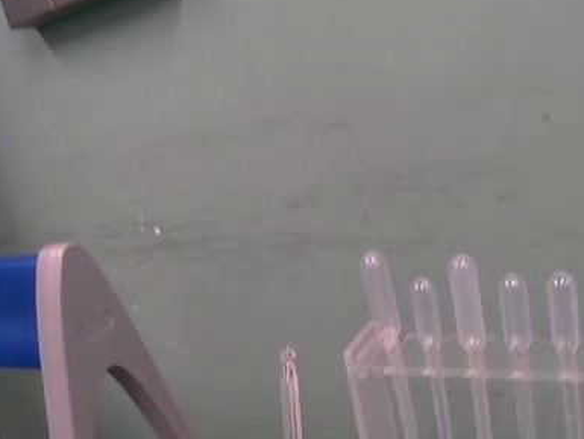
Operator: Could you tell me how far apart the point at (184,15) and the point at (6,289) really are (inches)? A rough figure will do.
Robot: 17 inches
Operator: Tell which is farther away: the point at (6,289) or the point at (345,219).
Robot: the point at (345,219)
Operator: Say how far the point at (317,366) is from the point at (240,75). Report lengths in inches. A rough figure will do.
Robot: 14 inches
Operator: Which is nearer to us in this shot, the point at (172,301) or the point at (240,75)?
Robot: the point at (240,75)
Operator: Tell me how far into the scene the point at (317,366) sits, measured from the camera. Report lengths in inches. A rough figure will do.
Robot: 29 inches
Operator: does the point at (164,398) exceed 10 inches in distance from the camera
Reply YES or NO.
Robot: YES
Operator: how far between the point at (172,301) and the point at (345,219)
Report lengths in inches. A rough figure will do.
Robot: 12 inches
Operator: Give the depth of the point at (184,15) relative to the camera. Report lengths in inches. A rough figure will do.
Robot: 28 inches
